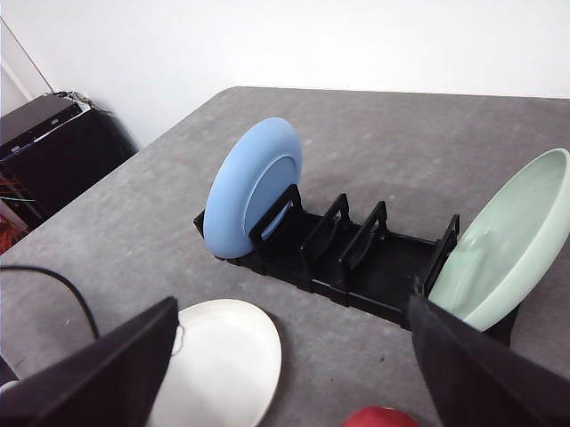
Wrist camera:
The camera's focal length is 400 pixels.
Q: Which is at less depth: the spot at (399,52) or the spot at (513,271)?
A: spot at (513,271)
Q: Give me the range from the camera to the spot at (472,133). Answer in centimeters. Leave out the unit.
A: 64.6
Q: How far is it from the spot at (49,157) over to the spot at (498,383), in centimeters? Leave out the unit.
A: 179.6
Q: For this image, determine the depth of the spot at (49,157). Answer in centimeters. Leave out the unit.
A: 156.3
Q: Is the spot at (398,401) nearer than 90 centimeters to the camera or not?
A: yes
